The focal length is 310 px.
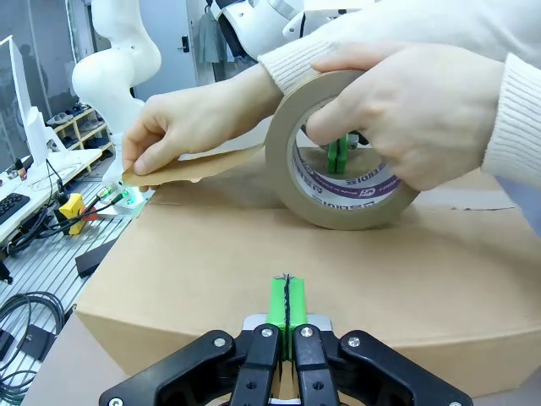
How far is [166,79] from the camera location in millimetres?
3506

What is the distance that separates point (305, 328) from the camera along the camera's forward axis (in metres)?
0.11

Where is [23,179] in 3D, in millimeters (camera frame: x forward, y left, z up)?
(851, 901, 111)

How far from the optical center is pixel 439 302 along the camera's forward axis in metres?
0.15

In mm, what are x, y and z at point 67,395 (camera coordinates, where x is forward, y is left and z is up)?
(203, 192, -174)

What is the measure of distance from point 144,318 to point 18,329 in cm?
51.8

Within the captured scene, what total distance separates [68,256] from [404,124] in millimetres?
721

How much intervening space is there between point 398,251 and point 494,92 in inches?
4.66

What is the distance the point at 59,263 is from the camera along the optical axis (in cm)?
58.0

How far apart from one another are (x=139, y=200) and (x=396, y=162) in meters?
0.68

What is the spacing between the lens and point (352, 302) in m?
0.16

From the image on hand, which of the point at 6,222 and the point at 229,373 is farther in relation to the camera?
the point at 6,222

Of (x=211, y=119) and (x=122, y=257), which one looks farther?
(x=211, y=119)

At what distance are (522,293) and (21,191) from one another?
117.9cm

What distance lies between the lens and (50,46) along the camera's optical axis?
2.34 m

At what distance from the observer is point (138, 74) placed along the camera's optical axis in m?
0.62

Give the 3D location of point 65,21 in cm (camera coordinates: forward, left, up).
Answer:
(245.1, 236.2, 216.4)

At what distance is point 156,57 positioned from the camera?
66.5 centimetres

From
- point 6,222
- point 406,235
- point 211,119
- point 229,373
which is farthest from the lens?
point 6,222

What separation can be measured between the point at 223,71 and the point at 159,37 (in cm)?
104.4

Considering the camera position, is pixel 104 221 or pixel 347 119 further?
pixel 104 221

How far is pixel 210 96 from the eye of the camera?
9.16 inches

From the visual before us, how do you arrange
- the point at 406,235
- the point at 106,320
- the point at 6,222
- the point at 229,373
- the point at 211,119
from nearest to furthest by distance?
the point at 229,373 → the point at 106,320 → the point at 406,235 → the point at 211,119 → the point at 6,222
